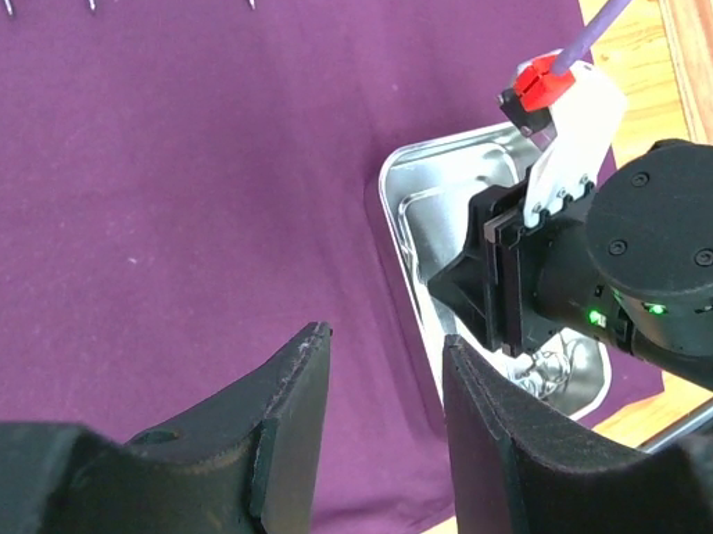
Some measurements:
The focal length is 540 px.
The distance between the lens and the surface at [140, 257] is 0.344 m.
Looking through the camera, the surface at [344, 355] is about 0.394 m away.
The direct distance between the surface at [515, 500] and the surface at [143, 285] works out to 0.321 m.
